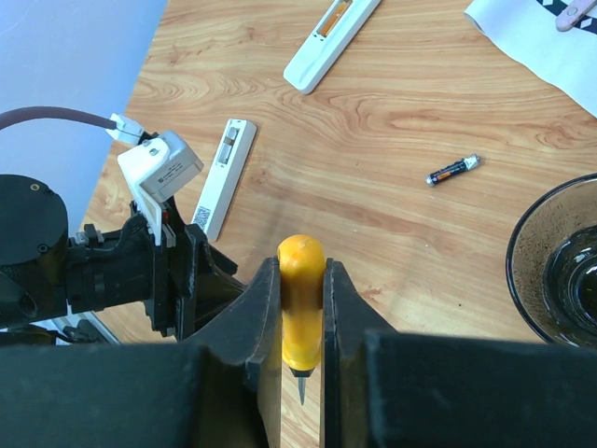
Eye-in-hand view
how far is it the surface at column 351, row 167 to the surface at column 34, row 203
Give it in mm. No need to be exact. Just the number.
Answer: 261
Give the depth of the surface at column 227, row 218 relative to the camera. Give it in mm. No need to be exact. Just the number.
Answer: 481
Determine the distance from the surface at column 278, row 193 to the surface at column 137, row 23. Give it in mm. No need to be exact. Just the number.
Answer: 534
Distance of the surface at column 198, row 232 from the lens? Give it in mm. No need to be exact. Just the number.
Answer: 292
